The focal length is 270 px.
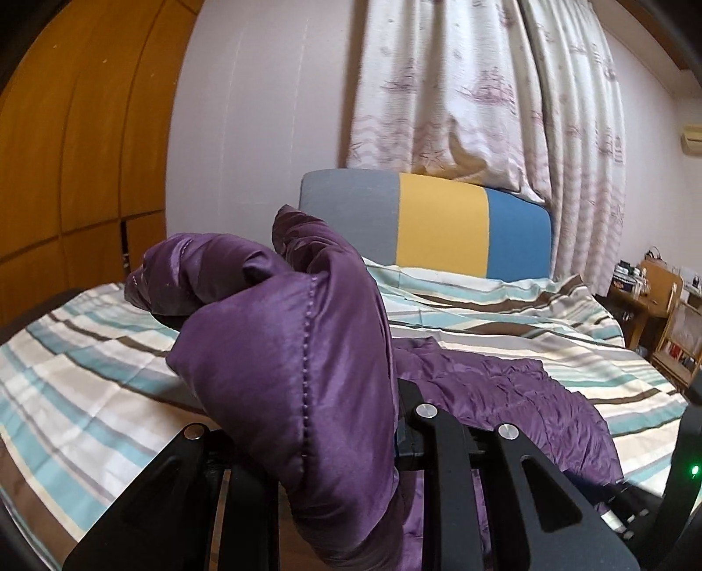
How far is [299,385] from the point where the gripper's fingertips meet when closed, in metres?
0.078

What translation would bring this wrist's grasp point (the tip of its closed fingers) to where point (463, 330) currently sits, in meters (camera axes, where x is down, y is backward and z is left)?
(0.043, -0.383, -0.226)

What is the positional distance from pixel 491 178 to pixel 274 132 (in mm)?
1050

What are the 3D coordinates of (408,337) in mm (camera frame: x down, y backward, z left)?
(78, -463, -98)

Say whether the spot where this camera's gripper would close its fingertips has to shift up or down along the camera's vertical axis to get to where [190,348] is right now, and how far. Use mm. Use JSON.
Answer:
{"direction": "up", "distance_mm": 21}

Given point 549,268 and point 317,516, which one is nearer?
point 317,516

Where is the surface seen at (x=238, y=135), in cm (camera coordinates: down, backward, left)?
(-82.2, -116.3, 59.8)

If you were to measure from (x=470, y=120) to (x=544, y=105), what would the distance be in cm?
48.9

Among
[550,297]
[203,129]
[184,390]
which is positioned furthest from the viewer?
[203,129]

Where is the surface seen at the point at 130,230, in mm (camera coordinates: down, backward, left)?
(-331, -1066, 1187)

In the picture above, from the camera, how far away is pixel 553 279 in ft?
3.402

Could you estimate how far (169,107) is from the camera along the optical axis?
3.522 ft

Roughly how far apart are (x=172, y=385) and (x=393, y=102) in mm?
1274

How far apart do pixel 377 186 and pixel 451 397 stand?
35.10 inches

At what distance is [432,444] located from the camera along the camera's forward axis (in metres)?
0.063

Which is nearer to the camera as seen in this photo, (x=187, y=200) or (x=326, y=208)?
(x=326, y=208)

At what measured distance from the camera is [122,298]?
461mm

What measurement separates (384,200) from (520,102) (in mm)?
920

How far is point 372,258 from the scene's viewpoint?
0.986m

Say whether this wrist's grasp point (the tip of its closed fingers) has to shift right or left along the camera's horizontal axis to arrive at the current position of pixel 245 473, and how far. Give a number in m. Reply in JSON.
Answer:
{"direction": "left", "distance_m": 0.026}

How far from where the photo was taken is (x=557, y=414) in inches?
9.09

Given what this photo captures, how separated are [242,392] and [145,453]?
267 millimetres

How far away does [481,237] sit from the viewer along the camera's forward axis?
0.977 m

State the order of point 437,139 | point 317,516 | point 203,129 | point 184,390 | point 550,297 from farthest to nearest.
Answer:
point 203,129, point 437,139, point 550,297, point 184,390, point 317,516

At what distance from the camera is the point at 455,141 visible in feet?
3.140

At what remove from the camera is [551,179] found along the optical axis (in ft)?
3.128

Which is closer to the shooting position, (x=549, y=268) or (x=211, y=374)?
(x=211, y=374)
